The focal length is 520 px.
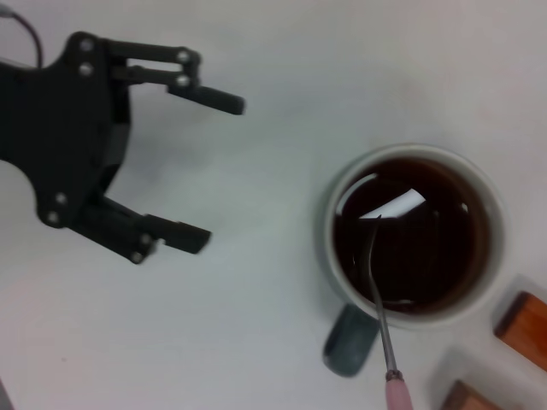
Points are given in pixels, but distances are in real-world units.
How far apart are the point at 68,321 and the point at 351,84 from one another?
0.756ft

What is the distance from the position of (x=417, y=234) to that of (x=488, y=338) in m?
0.072

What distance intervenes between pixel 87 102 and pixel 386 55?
17.7 cm

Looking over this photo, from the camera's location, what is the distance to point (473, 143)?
12.02 inches

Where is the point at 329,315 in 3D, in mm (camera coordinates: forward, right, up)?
(311, 30, -66)

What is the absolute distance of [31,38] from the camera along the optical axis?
33.8cm

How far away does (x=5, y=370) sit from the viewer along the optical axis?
0.334m

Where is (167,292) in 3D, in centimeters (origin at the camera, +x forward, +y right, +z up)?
(32.3, -6.9, -5.4)

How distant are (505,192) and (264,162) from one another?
142mm

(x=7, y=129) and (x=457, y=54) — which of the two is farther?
(x=457, y=54)

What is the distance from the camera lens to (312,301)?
0.313 meters

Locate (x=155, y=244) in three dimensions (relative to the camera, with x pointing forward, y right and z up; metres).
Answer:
(0.247, -0.059, -0.018)

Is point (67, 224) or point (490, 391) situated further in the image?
point (490, 391)

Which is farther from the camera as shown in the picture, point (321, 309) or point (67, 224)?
point (321, 309)

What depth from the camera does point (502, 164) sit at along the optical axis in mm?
303

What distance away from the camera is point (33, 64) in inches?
13.30

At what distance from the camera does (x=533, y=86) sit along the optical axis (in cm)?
30.3

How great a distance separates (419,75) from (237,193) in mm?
130

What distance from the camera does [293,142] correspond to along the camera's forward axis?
31.7cm

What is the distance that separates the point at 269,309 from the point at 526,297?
0.145 meters

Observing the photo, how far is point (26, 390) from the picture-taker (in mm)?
332
